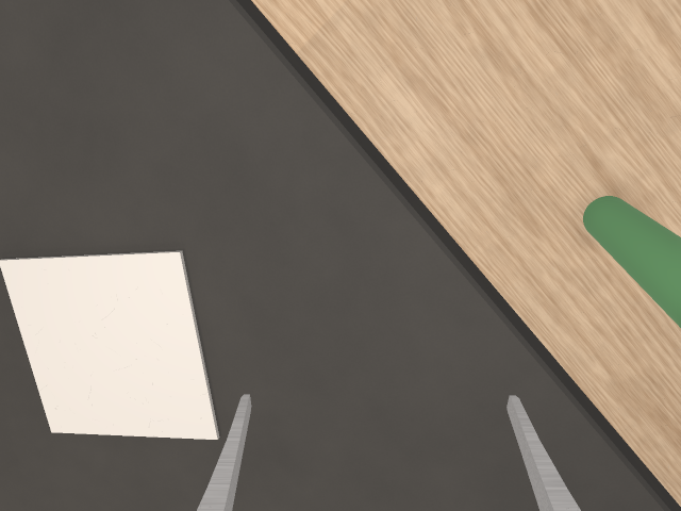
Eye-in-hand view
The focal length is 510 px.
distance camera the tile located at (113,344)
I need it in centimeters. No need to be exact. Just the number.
26

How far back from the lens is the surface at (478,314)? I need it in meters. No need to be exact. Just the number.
0.22

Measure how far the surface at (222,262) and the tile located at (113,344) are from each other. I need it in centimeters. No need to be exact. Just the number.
8

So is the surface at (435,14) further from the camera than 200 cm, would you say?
nope

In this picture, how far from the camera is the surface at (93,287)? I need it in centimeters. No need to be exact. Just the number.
26

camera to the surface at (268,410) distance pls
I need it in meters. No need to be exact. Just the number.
0.26

